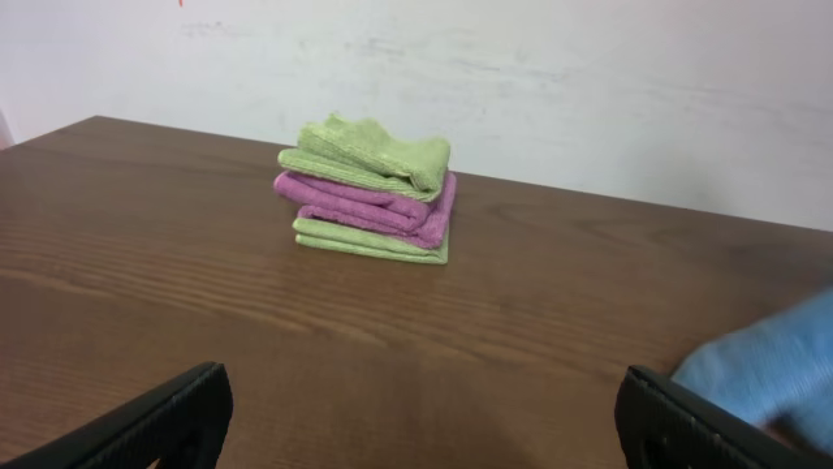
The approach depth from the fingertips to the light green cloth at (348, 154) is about 31.2 cm.
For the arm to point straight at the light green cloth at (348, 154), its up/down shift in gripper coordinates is 3.2 cm down.
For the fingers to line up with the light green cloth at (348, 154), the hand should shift 6.6 cm left.
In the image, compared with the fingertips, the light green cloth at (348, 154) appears higher.
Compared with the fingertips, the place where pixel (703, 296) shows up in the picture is higher.
